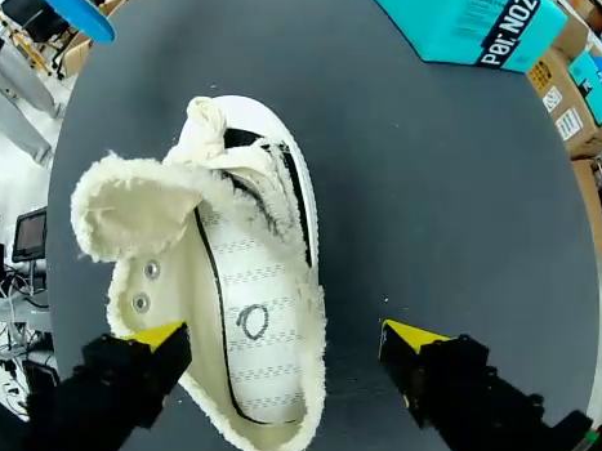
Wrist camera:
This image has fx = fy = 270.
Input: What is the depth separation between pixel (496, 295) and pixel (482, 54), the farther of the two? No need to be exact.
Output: 39 mm
